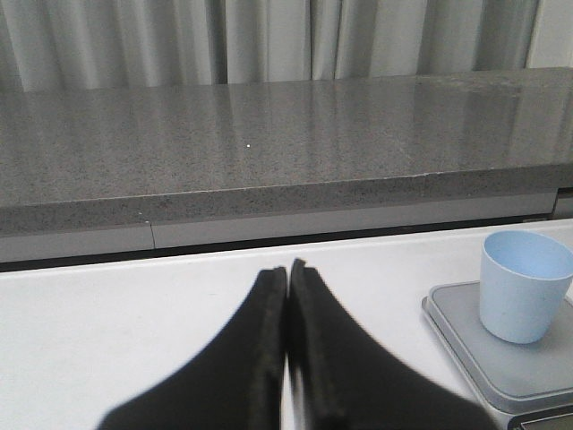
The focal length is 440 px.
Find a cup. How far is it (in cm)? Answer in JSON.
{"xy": [525, 266], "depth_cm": 40.5}
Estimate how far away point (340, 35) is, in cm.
108.7
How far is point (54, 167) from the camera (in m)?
0.63
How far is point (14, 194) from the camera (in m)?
0.55
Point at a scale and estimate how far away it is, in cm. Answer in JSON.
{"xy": [522, 382], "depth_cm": 36.2}
